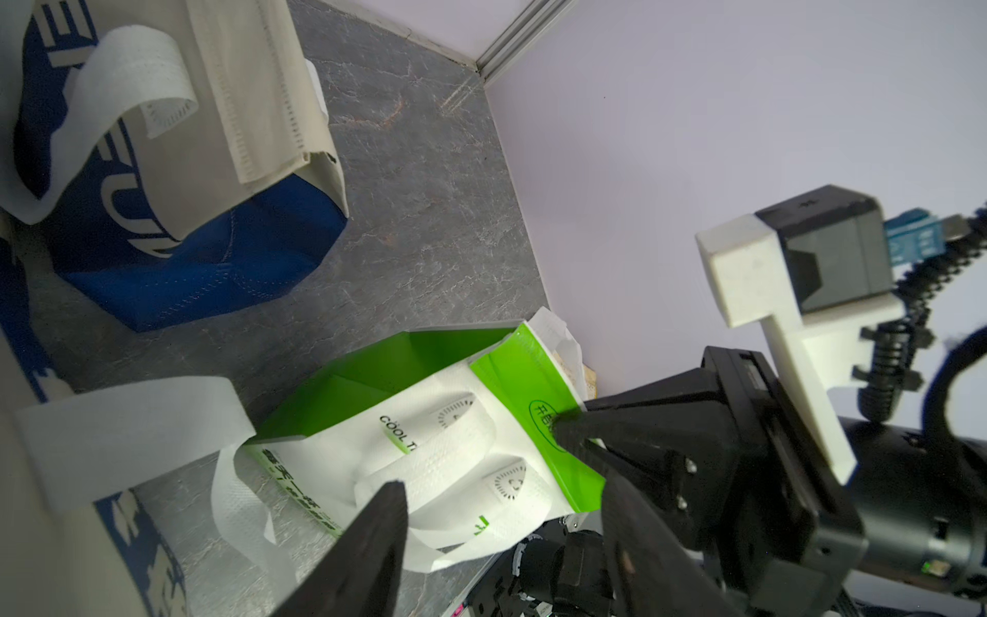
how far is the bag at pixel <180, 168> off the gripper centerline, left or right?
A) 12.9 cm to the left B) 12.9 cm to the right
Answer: A
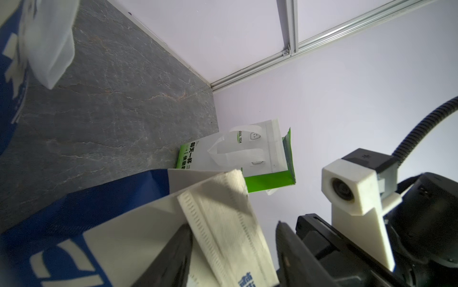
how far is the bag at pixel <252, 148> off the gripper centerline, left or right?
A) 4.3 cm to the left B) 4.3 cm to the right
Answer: B
